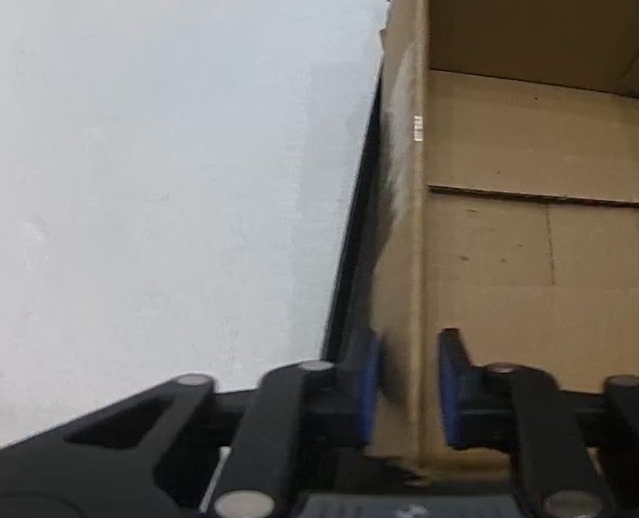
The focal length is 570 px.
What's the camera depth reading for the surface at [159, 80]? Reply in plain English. Maybe 11.4in.
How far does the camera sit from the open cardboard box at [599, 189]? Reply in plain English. It's roughly 9.1in from the lens.
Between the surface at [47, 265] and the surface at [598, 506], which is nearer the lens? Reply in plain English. It's the surface at [598, 506].
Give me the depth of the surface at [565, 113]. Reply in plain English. Close to 9.7in.
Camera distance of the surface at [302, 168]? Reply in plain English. 10.3in, roughly.
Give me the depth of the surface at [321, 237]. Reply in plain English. Around 9.8in.
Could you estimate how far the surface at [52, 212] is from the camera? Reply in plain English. Roughly 10.4in from the viewpoint.
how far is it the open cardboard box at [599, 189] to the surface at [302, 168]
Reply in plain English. roughly 5.5in
